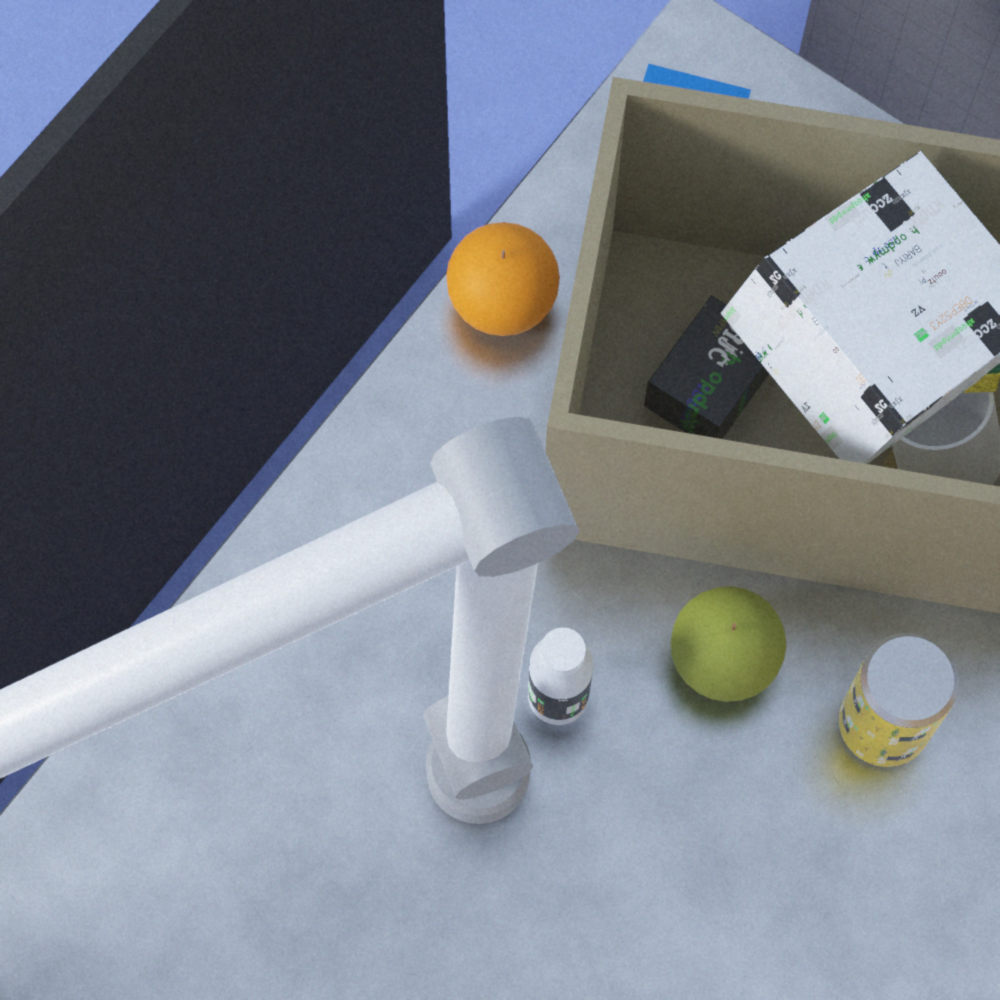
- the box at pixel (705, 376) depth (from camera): 1.87 m
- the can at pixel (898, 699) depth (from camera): 1.72 m
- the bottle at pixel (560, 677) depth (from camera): 1.74 m
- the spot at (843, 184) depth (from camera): 1.82 m
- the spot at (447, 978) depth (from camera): 1.78 m
